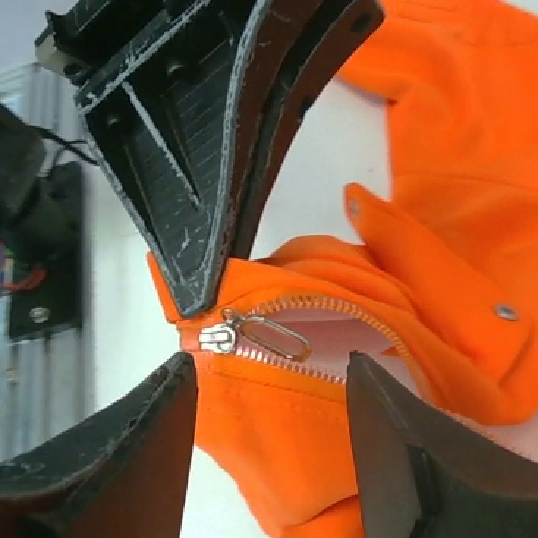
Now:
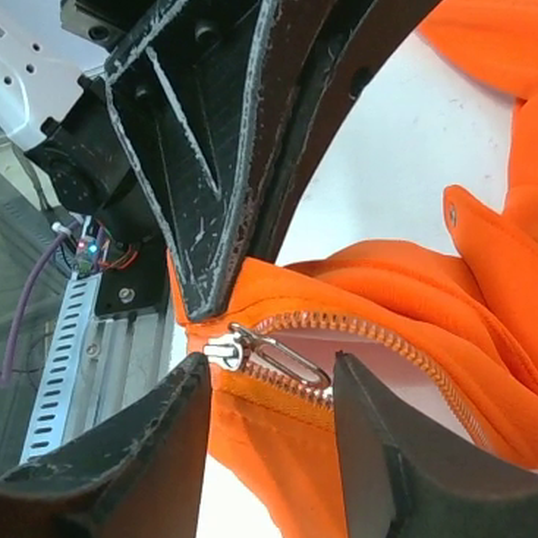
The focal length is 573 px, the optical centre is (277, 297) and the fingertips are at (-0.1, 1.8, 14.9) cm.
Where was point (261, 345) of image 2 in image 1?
[251, 327]
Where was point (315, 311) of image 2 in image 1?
[297, 296]
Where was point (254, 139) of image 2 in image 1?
[233, 159]
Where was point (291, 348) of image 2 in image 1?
[281, 324]
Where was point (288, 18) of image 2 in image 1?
[258, 60]
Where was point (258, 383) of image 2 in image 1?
[249, 362]
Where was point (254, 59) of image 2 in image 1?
[232, 93]
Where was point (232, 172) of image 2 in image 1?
[213, 187]
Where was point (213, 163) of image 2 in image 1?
[192, 180]
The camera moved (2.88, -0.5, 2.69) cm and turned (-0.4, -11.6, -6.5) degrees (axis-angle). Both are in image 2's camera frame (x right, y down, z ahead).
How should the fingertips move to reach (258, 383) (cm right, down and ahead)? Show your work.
Match in image 1: (249, 362)
Lens distortion: small
Without the rotation = (249, 362) rotated by (0.4, 11.6, 6.5) degrees = (358, 362)
Parallax in x = 358 - 258 = 100 px
Pixels from centre = 358 - 277 = 81 px
Depth = (focal length · move right - pixels from centre · move ahead) / parallax = (573 · 2.88 - 81 · 2.69) / 100 = (1650.24 - 217.89) / 100 = 1432.35 / 100 = 14.3 cm
Right of the camera = (x - centre x) · depth / focal length = (258 - 277) · 14.3 / 573 = -0.5 cm
Down from the camera = (y - centre y) · depth / focal length = (383 - 297) · 14.3 / 573 = 2.1 cm
Offset = (right, down, depth) - fingertips = (-0.5, 2.1, 14.3) - (-0.1, 1.8, 14.9) = (-0.4, 0.3, -0.6) cm
If I closed now, would that point be between the fingertips? yes
